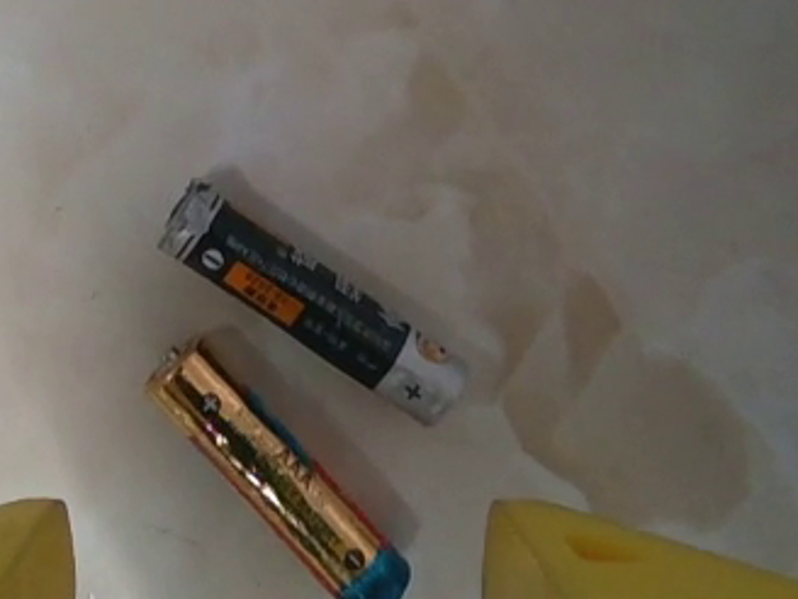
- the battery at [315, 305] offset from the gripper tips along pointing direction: 3 centimeters
